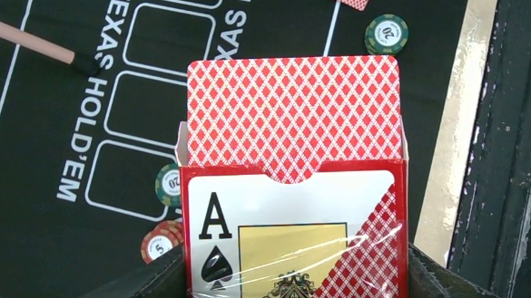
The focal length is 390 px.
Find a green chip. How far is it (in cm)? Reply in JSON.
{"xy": [166, 183], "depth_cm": 39.5}
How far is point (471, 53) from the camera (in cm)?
39.5
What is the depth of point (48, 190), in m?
0.419
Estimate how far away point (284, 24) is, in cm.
41.2
